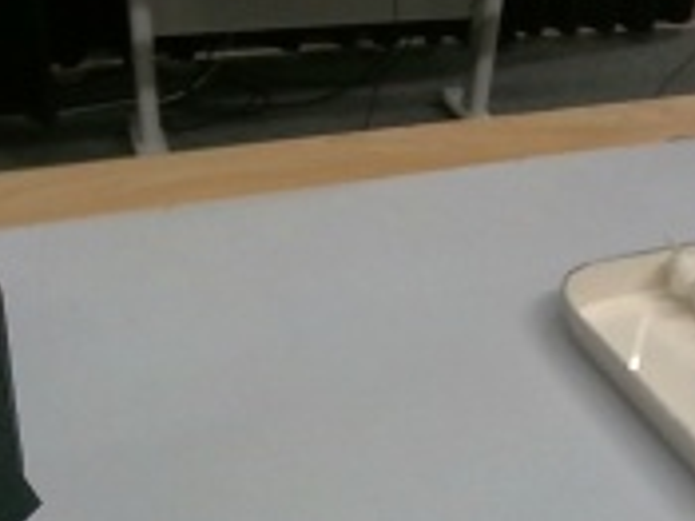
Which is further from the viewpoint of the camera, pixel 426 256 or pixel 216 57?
pixel 216 57

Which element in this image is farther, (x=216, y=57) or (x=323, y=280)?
(x=216, y=57)

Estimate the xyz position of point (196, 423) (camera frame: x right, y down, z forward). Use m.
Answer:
(-0.054, 0.058, 0.308)

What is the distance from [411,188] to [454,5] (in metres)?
1.595

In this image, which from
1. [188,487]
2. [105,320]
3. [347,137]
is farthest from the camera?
[347,137]

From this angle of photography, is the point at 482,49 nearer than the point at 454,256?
No

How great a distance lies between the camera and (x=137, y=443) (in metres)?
0.298

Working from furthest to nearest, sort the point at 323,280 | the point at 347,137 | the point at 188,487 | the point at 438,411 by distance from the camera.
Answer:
the point at 347,137
the point at 323,280
the point at 438,411
the point at 188,487

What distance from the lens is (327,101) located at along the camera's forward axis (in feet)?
6.967

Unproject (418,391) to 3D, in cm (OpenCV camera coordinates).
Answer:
(2.7, 5.0, 32.7)

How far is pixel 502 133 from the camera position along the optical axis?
577 mm

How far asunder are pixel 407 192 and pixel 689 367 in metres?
0.175

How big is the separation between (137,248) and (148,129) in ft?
4.747

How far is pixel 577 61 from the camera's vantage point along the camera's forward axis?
2454mm

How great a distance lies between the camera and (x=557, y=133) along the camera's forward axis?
0.581m

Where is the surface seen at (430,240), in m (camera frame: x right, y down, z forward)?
(0.041, -0.009, 0.419)

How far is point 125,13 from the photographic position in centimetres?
175.3

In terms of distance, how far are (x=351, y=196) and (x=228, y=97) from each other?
5.599ft

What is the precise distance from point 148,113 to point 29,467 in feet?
5.140

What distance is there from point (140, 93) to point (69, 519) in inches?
62.29

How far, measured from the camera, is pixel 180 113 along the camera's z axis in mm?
2009

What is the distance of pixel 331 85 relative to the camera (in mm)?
2201

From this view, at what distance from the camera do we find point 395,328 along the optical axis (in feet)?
1.180
